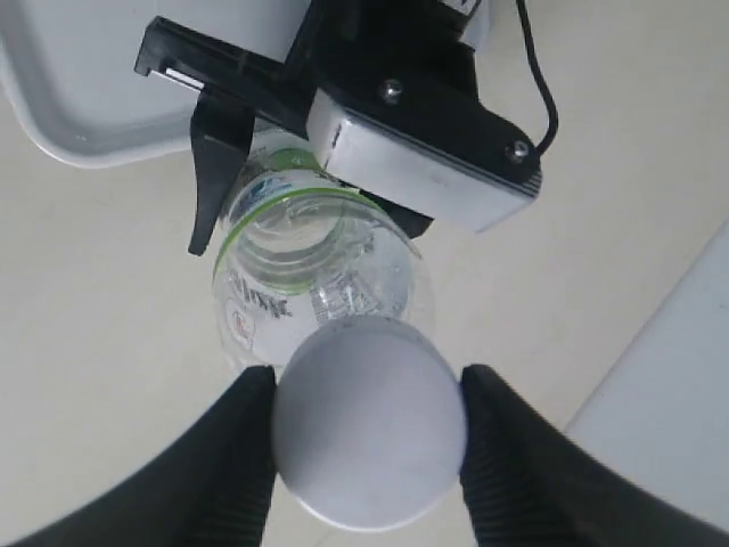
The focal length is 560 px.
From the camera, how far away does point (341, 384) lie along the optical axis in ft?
0.332

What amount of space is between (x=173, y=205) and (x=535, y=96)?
0.821ft

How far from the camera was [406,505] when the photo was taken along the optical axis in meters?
0.069

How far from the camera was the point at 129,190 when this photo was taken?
0.979 ft

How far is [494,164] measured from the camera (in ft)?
0.562

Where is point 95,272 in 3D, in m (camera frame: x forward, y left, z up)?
(0.302, 0.143, -0.011)

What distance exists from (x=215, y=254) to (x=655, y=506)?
285 millimetres

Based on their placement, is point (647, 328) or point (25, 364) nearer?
point (25, 364)

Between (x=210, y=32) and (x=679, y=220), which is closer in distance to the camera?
(x=210, y=32)

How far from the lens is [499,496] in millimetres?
91

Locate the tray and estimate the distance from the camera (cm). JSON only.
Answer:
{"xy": [67, 70], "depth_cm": 27.1}

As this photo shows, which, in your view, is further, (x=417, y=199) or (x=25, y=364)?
(x=25, y=364)

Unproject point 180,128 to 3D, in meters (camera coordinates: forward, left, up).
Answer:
(0.298, 0.096, 0.065)

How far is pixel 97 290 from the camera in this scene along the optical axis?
30.5cm

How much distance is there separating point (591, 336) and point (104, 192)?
0.389 meters

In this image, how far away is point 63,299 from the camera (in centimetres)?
29.9

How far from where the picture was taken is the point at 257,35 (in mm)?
302

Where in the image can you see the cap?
(367,439)

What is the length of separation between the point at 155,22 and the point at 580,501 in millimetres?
226
